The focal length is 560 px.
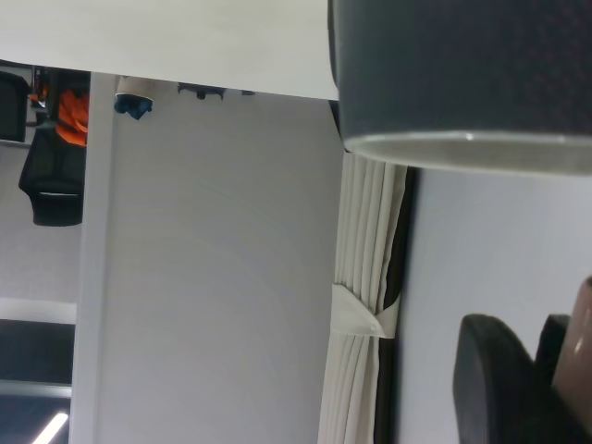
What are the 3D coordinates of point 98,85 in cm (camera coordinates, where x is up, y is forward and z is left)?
(32.6, 129.9, 46.3)

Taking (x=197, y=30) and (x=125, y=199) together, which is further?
(x=125, y=199)

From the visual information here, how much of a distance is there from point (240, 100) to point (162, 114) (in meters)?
0.183

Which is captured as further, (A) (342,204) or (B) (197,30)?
(A) (342,204)

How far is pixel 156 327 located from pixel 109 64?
0.918m

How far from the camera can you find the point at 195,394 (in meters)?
1.366

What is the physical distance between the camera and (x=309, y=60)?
463 millimetres

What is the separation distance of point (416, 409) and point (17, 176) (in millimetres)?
2647

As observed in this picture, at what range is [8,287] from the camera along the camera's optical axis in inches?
119.21

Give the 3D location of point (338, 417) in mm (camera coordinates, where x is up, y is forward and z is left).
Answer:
(-398, 1196, -75)

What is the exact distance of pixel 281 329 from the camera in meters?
1.387

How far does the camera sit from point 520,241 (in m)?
0.683

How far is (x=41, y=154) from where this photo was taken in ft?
8.131

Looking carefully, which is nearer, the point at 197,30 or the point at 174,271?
the point at 197,30

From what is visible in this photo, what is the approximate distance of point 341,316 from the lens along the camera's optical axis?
1212 millimetres

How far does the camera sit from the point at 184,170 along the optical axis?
1337 mm

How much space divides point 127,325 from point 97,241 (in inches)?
8.13
